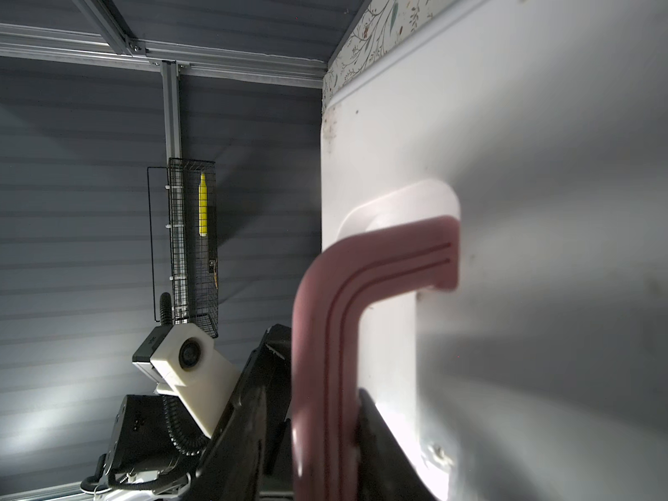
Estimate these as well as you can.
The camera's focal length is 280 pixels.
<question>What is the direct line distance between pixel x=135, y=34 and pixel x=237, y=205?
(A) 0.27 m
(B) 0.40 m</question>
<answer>B</answer>
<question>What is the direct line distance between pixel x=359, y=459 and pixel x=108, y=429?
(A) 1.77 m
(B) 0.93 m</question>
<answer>B</answer>
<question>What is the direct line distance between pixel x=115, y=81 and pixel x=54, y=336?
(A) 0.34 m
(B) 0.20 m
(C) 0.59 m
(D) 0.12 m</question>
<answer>C</answer>
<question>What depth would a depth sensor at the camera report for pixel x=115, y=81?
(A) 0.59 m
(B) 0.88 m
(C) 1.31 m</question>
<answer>A</answer>
